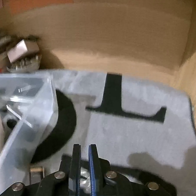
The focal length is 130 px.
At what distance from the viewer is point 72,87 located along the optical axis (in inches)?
12.54

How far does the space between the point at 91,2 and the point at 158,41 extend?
0.201 meters

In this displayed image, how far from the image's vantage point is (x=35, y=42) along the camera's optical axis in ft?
1.202

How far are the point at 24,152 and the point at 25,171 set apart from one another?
0.111 feet

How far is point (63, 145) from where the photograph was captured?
0.202 m

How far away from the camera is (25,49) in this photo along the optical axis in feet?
1.020

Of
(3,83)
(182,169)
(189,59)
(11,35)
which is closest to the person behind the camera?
(182,169)

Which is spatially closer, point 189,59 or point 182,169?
point 182,169

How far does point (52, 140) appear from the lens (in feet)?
0.681

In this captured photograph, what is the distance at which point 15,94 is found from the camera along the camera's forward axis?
252mm

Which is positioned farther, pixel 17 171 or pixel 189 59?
pixel 189 59

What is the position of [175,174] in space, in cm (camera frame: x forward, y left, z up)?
(16.5, -13.0, -11.5)

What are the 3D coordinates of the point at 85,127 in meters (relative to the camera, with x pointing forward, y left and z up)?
(0.233, 0.022, -0.053)

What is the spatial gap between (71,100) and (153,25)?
28.9 centimetres

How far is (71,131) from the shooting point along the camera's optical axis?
0.736 feet

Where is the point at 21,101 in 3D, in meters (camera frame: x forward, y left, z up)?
(0.259, 0.166, -0.003)

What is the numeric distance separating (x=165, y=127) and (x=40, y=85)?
25.3 centimetres

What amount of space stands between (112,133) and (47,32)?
0.335m

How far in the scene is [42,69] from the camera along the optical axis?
42.5 centimetres

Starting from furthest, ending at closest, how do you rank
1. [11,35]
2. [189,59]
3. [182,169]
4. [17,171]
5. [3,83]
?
[11,35] > [189,59] > [3,83] > [182,169] > [17,171]

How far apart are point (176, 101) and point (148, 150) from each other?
0.488 ft

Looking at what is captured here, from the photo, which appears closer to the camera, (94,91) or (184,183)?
(184,183)

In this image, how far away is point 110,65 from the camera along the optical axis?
1.298ft
